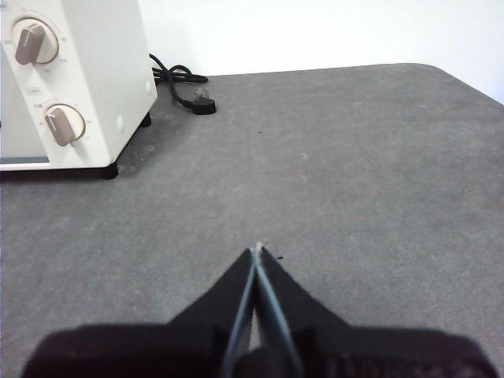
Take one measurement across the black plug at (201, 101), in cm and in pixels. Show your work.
Physical size ≈ 3.6 cm
Endpoints: (192, 101), (214, 101)
Size in the image = 214 - 192 = 22 px
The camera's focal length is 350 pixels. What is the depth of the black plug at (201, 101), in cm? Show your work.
Depth = focal length × physical size / size in the image = 350 × 3.6 / 22 = 57.3 cm
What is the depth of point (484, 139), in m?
0.453
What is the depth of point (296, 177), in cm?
39.5
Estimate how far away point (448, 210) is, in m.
0.338
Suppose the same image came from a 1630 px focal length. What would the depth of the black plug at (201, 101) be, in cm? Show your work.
Depth = focal length × physical size / size in the image = 1630 × 3.6 / 22 = 266.7 cm
